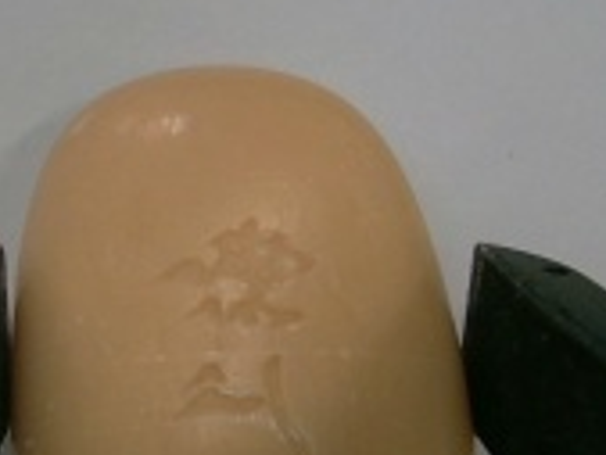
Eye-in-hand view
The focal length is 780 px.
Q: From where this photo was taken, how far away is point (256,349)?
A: 8cm
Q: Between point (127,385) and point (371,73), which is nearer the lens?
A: Point (127,385)
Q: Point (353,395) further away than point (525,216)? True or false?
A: False
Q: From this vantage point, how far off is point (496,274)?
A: 9cm
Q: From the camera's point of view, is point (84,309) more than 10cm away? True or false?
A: False
